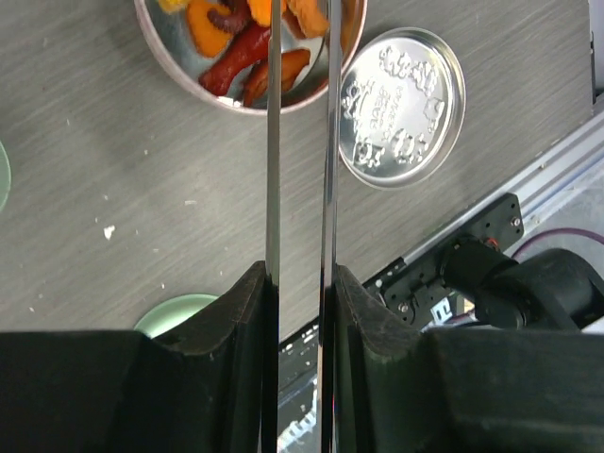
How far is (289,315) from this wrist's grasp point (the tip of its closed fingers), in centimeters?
23.7

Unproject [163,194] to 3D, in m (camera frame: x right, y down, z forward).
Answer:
(-0.108, -0.026, 0.287)

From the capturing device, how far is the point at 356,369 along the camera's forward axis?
68mm

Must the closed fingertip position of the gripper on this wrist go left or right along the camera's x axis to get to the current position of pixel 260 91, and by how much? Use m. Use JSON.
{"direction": "left", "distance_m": 0.028}

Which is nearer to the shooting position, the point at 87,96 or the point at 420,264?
the point at 87,96

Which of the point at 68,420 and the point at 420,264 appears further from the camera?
the point at 420,264

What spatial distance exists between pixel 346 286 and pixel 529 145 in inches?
16.31

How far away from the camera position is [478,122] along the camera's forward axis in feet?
1.257

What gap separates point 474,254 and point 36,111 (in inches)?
15.78

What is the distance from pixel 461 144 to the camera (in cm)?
38.5

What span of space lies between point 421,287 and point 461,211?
0.098 metres

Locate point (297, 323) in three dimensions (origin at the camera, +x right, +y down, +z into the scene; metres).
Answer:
(-0.005, 0.098, 0.383)

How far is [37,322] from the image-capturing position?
0.284 meters

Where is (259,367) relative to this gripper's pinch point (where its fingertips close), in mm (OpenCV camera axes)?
(-11, 25, -39)

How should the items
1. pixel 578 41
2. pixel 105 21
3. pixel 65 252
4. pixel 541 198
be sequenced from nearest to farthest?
pixel 105 21, pixel 65 252, pixel 578 41, pixel 541 198

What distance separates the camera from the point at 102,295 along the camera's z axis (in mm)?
296

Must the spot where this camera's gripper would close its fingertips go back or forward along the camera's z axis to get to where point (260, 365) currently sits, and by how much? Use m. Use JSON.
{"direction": "back", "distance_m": 0.037}

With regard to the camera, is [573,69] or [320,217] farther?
[573,69]

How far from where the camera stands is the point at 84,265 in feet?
0.926

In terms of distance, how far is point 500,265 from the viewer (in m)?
0.366

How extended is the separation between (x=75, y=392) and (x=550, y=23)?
49.1 centimetres

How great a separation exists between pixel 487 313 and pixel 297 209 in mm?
201

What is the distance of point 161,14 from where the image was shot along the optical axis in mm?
237

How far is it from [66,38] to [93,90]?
3.2 cm

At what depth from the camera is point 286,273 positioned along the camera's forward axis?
0.357 metres

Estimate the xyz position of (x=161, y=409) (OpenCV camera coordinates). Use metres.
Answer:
(-0.016, 0.021, 0.043)

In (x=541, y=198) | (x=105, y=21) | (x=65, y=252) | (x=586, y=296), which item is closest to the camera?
(x=105, y=21)
